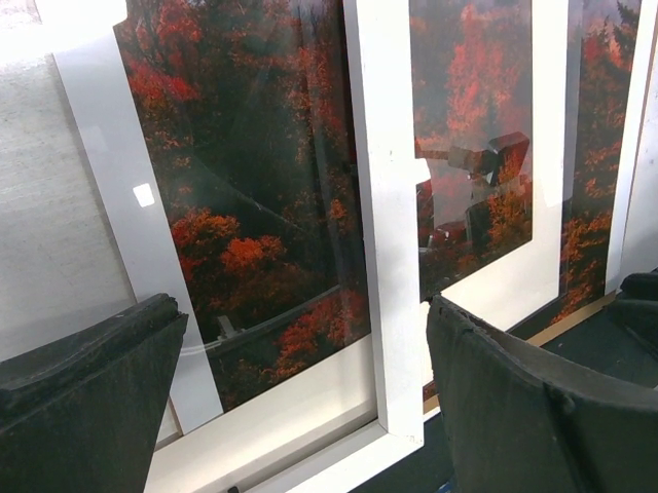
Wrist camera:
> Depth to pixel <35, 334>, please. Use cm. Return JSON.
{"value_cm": 13.0}
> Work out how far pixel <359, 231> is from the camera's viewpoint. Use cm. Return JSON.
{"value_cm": 18.2}
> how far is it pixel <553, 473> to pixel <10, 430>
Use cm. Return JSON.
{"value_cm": 8.4}
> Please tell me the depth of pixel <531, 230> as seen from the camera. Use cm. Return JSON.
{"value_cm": 24.4}
